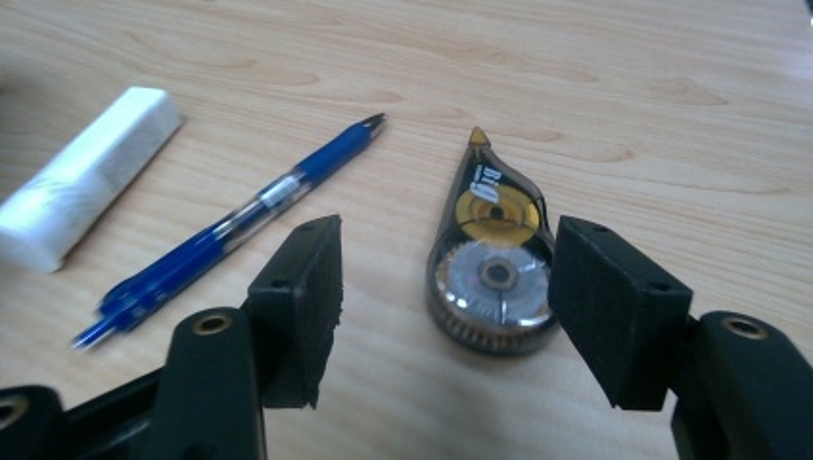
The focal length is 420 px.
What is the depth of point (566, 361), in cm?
13.5
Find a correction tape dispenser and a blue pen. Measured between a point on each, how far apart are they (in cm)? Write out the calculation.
Correction tape dispenser: pixel (491, 263), depth: about 14.1 cm
Blue pen: pixel (244, 217), depth: about 16.0 cm
Gap in the image plane: about 9.3 cm
Depth gap = 16.0 - 14.1 = 1.9 cm
Straight-line distance = sqrt(gap in the image plane^2 + depth gap^2) = sqrt(9.3^2 + 1.9^2) = 9.5 cm
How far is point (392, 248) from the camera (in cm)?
16.2
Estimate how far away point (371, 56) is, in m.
0.246
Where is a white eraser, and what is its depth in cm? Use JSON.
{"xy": [87, 177], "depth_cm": 15.7}
